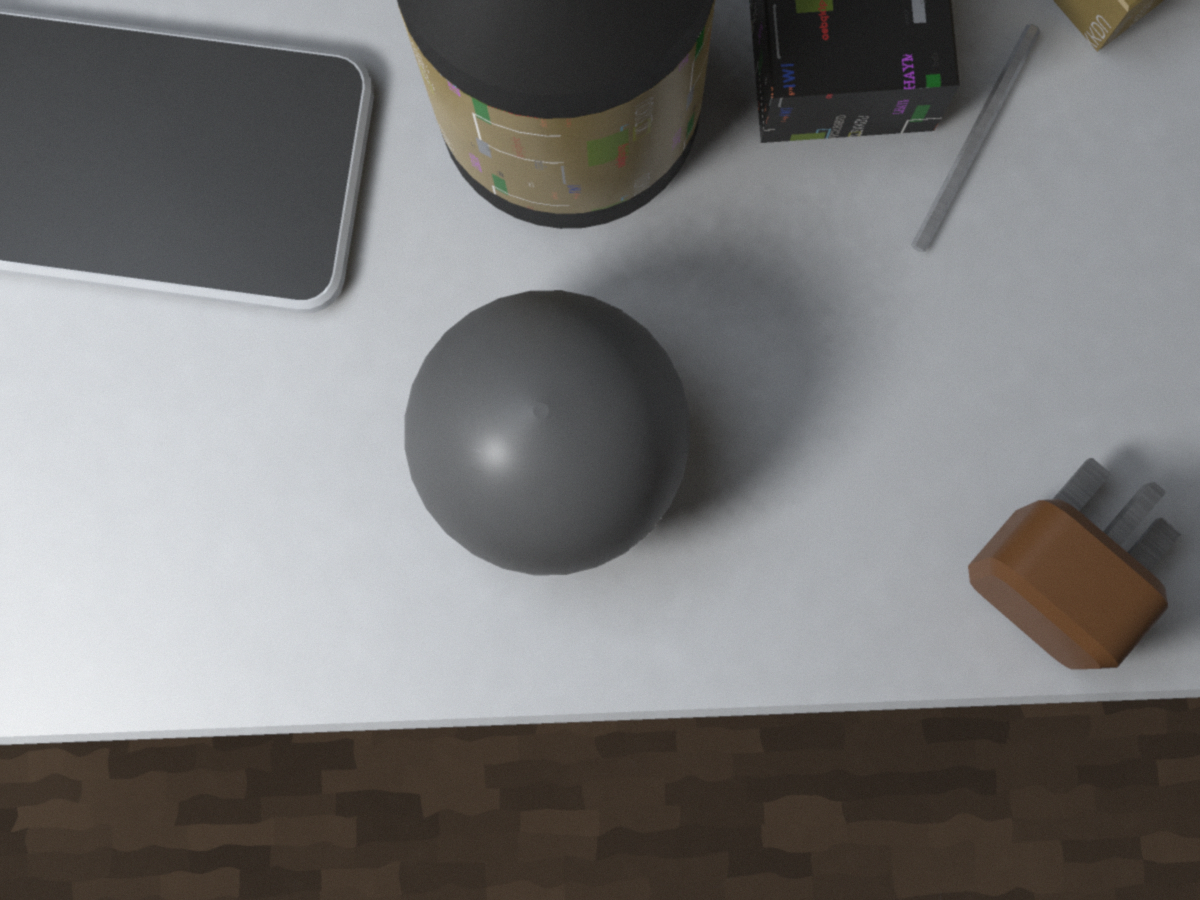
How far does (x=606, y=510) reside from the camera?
0.386 metres

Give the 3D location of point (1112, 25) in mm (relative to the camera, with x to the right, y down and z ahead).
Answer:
(128, -106, 438)

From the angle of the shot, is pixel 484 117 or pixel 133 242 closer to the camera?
pixel 484 117

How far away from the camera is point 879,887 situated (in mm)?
1273

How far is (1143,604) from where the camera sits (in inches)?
15.59

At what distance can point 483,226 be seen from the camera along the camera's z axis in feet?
1.482

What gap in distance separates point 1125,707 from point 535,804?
438 millimetres

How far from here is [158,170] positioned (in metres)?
0.447

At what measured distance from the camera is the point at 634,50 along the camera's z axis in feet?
1.134

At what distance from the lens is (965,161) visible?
44.8 centimetres

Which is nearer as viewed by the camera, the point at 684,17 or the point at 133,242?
the point at 684,17

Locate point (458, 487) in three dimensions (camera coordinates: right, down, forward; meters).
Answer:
(-0.031, 0.008, 0.386)

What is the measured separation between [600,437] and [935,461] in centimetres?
10.5

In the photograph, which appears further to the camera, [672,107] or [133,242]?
[133,242]

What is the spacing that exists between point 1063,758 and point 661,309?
3.058 ft

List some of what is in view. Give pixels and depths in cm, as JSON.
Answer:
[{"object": "plug", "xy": [1078, 573], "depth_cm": 39.7}]

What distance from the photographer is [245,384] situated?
447 millimetres

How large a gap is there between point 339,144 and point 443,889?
922mm
